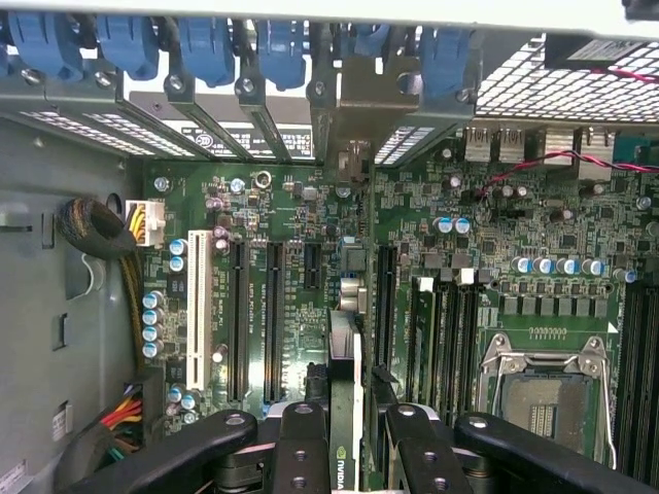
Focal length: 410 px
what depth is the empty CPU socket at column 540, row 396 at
23.2 cm

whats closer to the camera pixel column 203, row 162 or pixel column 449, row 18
Pixel column 449, row 18

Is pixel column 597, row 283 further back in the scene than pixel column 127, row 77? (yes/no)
Yes

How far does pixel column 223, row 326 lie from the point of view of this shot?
22.7 cm

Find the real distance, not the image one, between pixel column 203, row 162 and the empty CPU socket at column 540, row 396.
23.3 cm

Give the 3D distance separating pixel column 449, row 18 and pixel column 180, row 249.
18.3 cm

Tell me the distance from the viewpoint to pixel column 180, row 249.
22.0 cm

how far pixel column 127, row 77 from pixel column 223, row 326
14.5 cm

